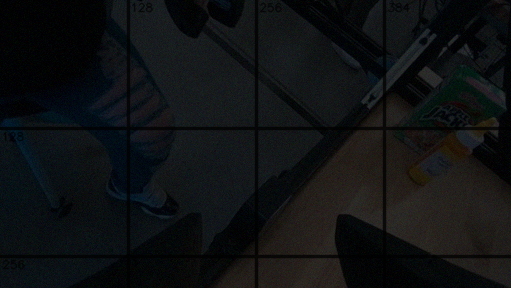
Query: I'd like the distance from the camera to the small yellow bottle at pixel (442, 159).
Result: Approximately 0.409 m.
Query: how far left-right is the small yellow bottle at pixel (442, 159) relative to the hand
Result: Right by 0.246 m.
